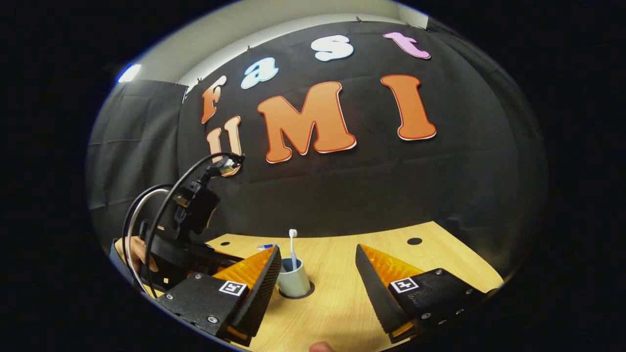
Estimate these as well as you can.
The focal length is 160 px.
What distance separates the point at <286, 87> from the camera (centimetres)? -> It's about 55.3cm away.
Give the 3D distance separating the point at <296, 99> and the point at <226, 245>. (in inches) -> approx 31.2in
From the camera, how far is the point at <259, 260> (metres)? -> About 0.114m from the camera.
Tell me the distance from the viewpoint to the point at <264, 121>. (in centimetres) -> That's 59.9cm.
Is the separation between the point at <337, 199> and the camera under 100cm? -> Yes.
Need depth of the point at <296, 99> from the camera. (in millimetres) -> Maybe 541mm.
